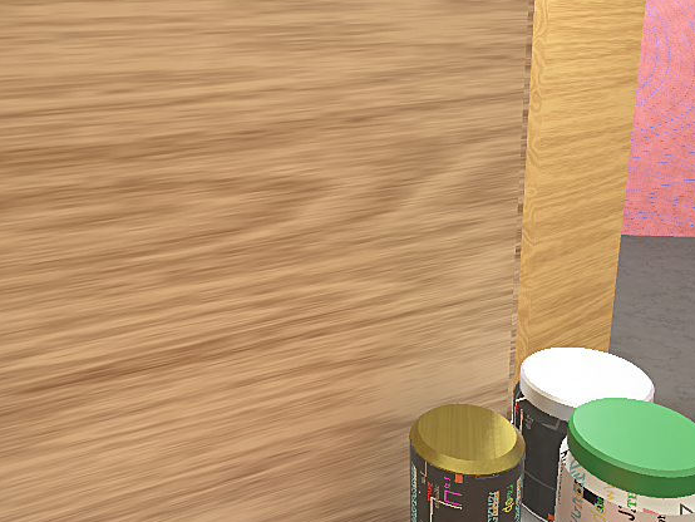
- How far does the camera sit from the spot at [614, 78], in cm? Number only.
= 141.1
- Check whether the distance from the camera to the jar at [631, 512] is below 10cm.
= No
- Where along the depth axis is the spot at [389, 207], counting from the camera, in cm? Number only.
= 31.4
- How long would a straight line from the jar at [631, 512] to the spot at [678, 518] be, in cm? Number only.
= 1.9
- Which is farther out, the spot at [98, 6] or the spot at [34, 517]?
= spot at [34, 517]
- What's farther from the viewpoint: the spot at [69, 11] or the spot at [678, 518]?
= spot at [678, 518]
- dist the spot at [389, 207] to the spot at [34, 517], in cm? Number only.
= 23.2
- What depth would a depth sensor at the camera report for the spot at [265, 399], in cm? Number only.
= 31.5
